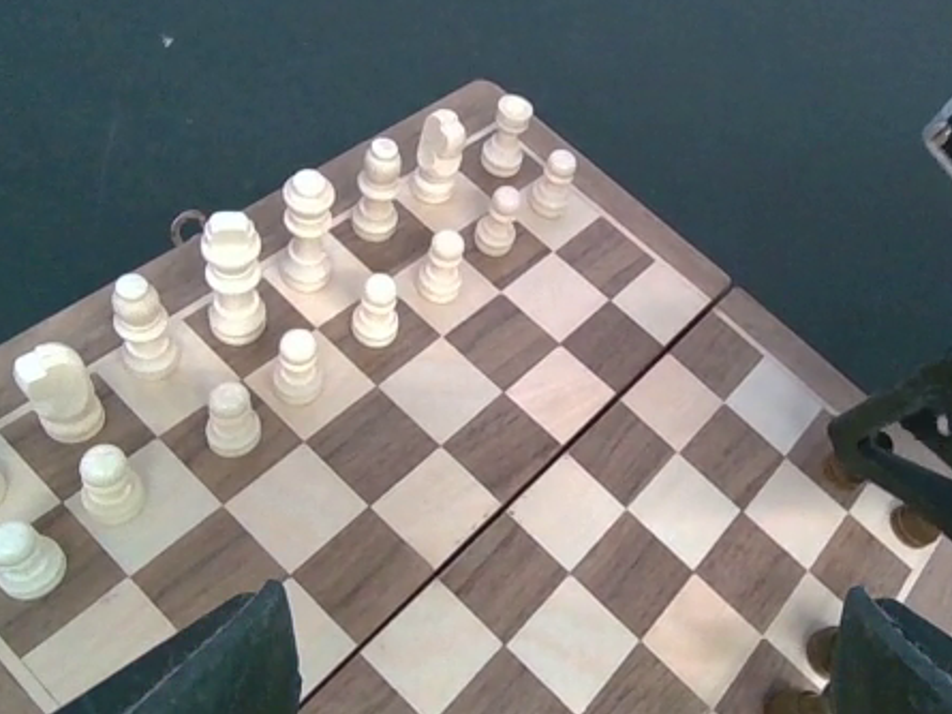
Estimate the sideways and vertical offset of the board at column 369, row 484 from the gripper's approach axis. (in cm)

The gripper should go 6.3 cm to the left and 7.8 cm down.

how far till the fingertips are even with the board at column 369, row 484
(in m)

Around 0.144 m to go.

